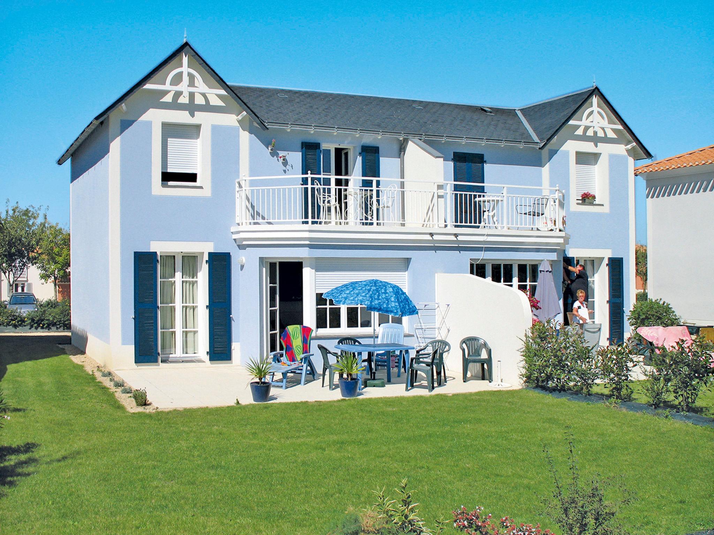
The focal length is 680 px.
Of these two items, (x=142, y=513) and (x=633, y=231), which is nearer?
(x=142, y=513)

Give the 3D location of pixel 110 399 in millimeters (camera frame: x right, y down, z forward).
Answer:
(-4178, 2235, 11586)

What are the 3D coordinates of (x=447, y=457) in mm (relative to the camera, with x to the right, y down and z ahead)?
(1063, 2231, 8008)

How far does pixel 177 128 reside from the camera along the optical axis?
15.9 meters

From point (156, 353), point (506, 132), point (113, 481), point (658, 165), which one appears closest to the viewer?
point (113, 481)

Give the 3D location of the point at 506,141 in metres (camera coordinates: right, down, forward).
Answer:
(4.06, -3.42, 18.56)

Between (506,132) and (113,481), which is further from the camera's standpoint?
(506,132)

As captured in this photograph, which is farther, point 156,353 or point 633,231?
point 633,231

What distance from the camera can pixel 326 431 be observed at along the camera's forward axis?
30.5 ft

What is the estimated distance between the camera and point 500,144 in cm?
1862

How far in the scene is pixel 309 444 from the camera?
8.56m

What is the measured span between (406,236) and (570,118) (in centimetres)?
673

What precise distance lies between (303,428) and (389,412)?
5.76 ft

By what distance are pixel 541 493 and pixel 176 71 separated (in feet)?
41.2

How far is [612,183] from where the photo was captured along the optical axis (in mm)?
19516

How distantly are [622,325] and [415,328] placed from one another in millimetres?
7042

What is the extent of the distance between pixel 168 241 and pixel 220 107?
3378 millimetres

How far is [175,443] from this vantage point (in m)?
8.49

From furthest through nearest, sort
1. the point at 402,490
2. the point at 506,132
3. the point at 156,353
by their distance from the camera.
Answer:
1. the point at 506,132
2. the point at 156,353
3. the point at 402,490

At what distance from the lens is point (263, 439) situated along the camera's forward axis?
8.82 m

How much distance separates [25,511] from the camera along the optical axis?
20.1 feet

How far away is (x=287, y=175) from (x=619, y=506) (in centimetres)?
1167

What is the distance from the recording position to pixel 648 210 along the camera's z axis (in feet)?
75.7
